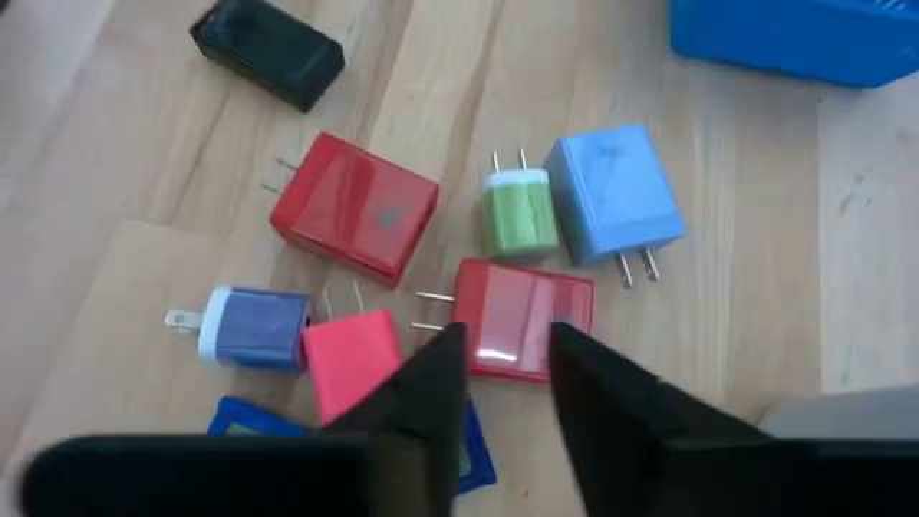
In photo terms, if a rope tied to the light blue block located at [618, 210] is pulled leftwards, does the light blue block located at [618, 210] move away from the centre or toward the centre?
toward the centre

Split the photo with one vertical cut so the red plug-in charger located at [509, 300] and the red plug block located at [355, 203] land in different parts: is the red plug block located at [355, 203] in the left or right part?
left

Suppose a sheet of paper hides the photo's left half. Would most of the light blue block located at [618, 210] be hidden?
no

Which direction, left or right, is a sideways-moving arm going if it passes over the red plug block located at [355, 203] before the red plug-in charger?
right

